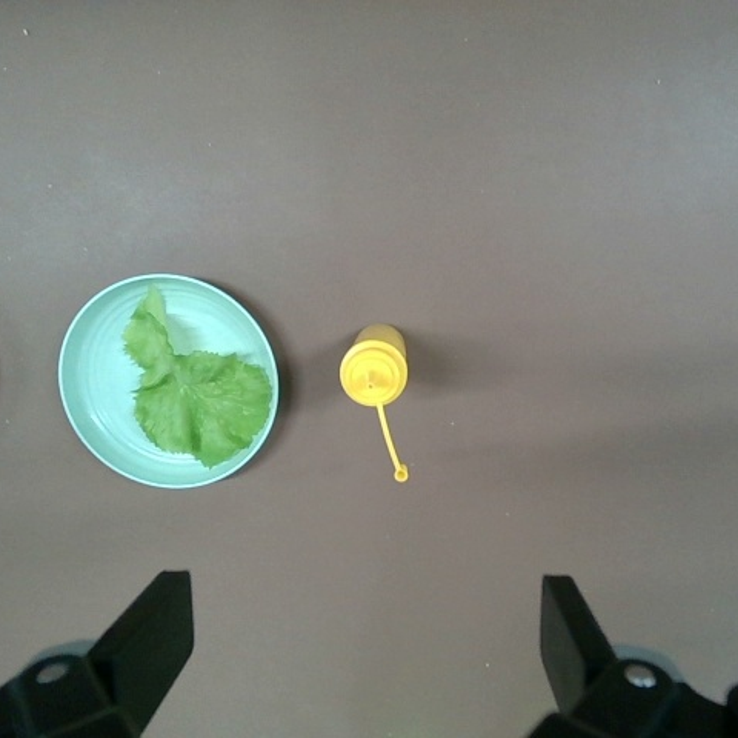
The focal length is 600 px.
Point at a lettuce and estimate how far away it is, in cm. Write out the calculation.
Pixel: (200, 400)
Edge pixels: (125, 343), (252, 440)
Size in pixels = √((252 − 125)² + (440 − 343)²) = 160 px
Real size ≈ 14.6 cm
Distance = focal length × real size ÷ size in pixels = 600 × 14.6 ÷ 160 = 54.8 cm
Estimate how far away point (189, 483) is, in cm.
55.3
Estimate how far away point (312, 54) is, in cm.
50.5
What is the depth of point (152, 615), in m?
0.127
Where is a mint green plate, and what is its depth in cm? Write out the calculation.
Pixel: (97, 375)
Edge pixels: (89, 301), (248, 461)
Size in pixels = √((248 − 89)² + (461 − 301)²) = 226 px
Real size ≈ 19.9 cm
Distance = focal length × real size ÷ size in pixels = 600 × 19.9 ÷ 226 = 52.8 cm
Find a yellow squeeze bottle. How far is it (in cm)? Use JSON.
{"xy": [374, 365], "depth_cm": 40.9}
